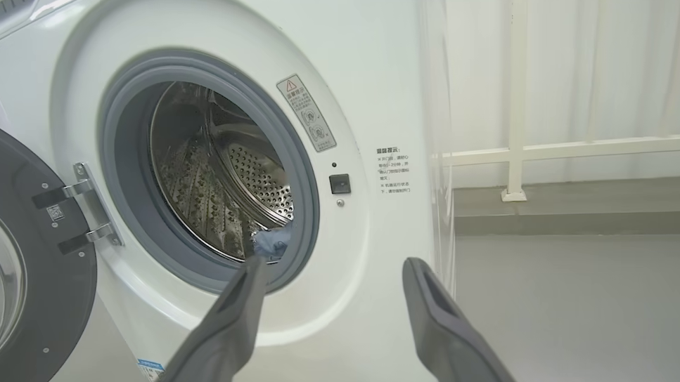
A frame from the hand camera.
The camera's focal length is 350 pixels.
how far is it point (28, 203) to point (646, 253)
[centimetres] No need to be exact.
137 centimeters.

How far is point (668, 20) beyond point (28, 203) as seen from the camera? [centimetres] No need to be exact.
57 centimeters.

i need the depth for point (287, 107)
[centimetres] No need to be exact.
38 centimeters.

